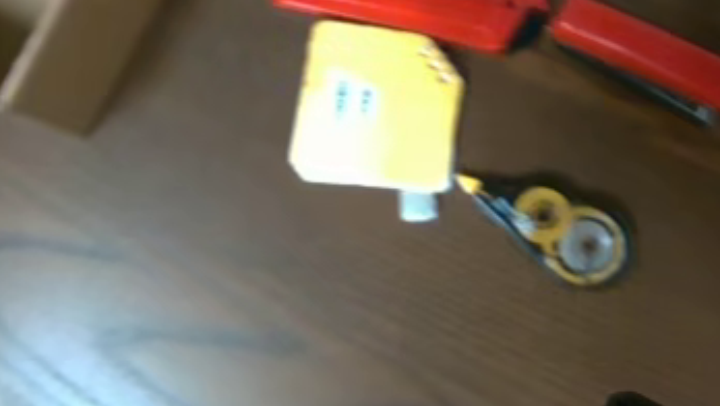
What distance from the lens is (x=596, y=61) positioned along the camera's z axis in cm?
37.6

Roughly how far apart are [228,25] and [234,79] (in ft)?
0.100

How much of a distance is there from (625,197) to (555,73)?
0.251 feet

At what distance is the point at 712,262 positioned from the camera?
1.259ft

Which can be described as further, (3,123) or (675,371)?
(675,371)

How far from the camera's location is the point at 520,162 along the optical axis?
0.377 meters

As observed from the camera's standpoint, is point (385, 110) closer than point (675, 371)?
Yes

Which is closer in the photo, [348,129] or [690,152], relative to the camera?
[348,129]

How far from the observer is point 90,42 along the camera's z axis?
0.304 m

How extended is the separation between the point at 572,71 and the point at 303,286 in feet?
0.612

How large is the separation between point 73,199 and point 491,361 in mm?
245

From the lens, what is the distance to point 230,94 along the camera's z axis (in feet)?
1.200

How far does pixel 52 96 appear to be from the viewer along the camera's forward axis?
29.3cm

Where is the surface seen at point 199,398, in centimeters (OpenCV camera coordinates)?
(-8.8, 10.7, 35.9)

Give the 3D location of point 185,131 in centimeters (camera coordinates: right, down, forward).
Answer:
(-9.7, -4.0, 36.3)

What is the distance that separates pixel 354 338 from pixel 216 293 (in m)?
0.079

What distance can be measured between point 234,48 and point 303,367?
0.179 meters

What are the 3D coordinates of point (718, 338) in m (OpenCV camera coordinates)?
(0.187, 0.072, 0.383)

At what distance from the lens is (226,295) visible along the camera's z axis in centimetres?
36.2

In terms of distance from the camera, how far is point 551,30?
36.1 centimetres

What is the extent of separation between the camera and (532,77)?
0.379 meters
